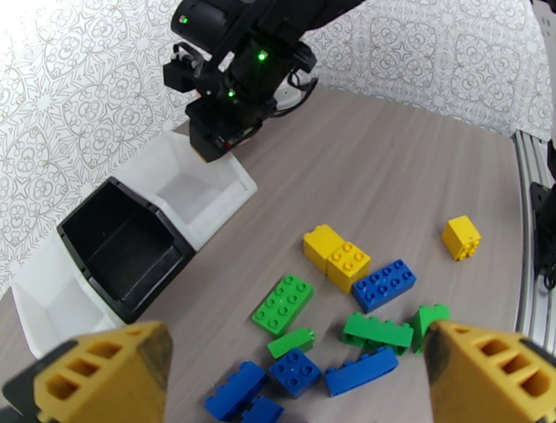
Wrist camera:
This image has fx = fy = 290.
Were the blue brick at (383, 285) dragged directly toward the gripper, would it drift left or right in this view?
Left
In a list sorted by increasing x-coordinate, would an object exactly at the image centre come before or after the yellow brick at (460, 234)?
Before
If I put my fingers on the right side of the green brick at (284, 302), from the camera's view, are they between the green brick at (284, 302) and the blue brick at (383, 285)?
Yes
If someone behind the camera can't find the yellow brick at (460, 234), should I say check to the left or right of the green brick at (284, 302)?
Right
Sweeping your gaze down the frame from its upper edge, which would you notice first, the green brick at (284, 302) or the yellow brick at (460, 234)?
The yellow brick
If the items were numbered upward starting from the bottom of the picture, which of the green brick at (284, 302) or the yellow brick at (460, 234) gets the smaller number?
The green brick
